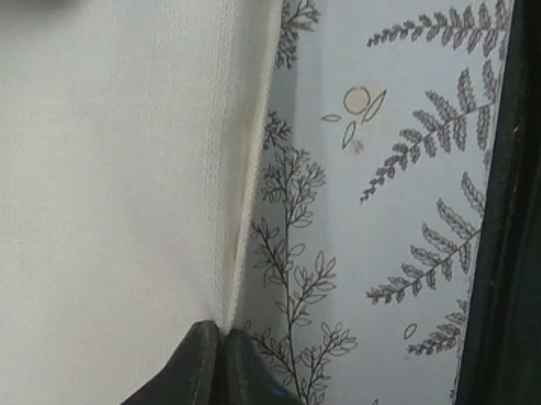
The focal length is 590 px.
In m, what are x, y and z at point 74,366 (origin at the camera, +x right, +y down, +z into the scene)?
(-0.060, 0.050, 0.173)

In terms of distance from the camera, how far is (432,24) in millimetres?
171

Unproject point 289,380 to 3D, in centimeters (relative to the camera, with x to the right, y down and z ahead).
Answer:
(0.6, 5.4, 17.7)

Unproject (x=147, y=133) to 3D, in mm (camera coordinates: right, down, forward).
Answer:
(-35, -19, 169)

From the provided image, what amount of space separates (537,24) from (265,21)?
0.239 ft

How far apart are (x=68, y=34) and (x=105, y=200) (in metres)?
0.049

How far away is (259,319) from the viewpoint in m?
0.177

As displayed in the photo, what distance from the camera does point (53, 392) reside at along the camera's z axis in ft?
0.570

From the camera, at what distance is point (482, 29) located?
0.170 meters

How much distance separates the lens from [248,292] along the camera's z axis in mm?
177

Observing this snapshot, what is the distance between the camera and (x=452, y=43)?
0.559 ft

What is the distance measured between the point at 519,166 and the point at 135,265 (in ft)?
0.366

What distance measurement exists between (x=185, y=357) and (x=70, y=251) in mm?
75

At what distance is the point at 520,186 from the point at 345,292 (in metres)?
0.056

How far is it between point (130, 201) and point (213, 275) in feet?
0.106

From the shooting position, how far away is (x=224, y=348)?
0.124 m

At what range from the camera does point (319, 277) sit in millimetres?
175

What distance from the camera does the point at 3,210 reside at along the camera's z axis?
174mm
